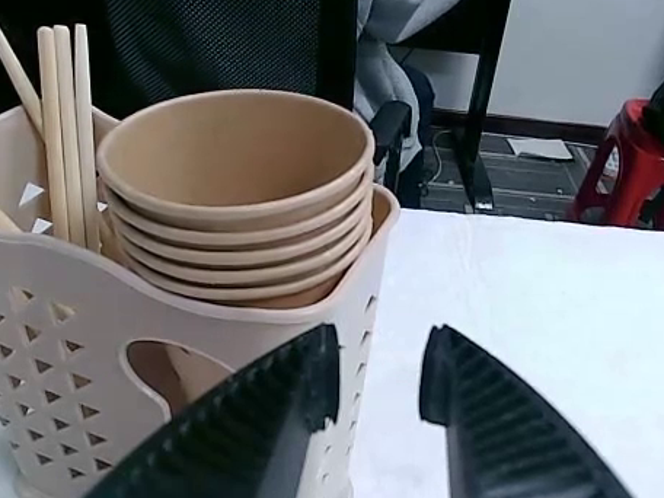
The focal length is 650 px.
**When you look at this photo, can you tell me which of the two, point 310,206 or point 420,258, is positioned farther away from the camera that took it?
Options: point 420,258 | point 310,206**
point 420,258

**Quick one: point 437,278 nearer the lens than point 650,184?
Options: No | Yes**
Yes

**Is point 526,240 less than 81 cm from the camera?
Options: No | Yes**
Yes

**From this vantage point, how far off is point 83,469?
Options: 237.2 cm | 26.9 cm | 114.8 cm | 55.5 cm**
26.9 cm

**Could you estimate how far point 326,82 is from the camera?
Options: 69.8 cm | 269.8 cm | 137.2 cm**
69.8 cm

